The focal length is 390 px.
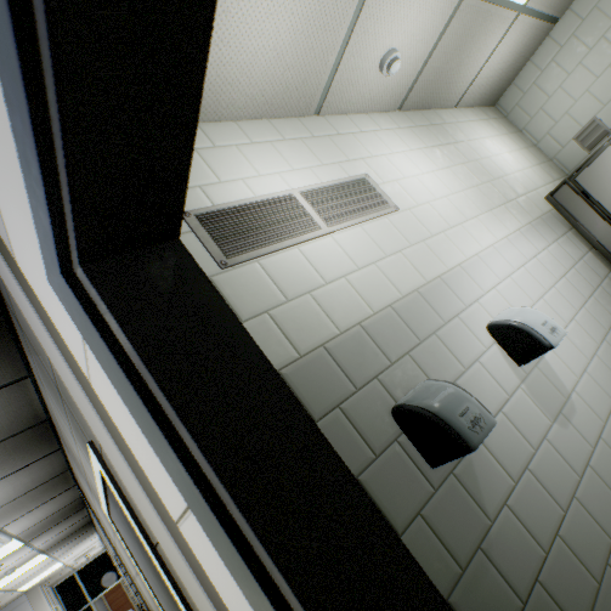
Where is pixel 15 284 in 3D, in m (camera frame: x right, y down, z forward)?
(-0.97, -0.06, 1.40)

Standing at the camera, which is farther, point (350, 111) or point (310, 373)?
point (350, 111)

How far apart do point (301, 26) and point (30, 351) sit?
2.48 metres

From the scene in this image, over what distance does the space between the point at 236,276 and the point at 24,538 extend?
7899 millimetres

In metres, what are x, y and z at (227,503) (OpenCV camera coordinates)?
(-0.13, 0.33, 0.64)

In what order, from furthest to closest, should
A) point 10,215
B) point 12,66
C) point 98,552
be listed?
point 98,552
point 10,215
point 12,66

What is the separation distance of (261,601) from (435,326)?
5.37 feet

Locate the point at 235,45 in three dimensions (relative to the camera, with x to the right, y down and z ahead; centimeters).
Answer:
(-34, -128, 202)

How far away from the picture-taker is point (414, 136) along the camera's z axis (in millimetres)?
3245

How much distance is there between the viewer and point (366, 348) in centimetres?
177

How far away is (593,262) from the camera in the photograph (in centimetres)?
322

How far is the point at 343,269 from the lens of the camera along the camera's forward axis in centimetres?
202

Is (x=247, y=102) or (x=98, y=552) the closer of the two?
(x=247, y=102)

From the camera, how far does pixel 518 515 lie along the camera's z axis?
154 centimetres

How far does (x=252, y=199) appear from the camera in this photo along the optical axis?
2.04m

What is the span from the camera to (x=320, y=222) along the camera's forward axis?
7.01 feet

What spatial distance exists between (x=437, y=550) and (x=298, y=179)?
196 cm

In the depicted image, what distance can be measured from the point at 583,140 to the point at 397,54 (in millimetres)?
2679

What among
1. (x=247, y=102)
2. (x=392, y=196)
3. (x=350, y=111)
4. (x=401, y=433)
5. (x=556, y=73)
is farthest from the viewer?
(x=556, y=73)

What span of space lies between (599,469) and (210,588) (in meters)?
1.96

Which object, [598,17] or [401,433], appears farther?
[598,17]

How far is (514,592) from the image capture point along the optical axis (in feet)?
4.43

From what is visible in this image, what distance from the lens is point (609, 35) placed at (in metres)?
3.64
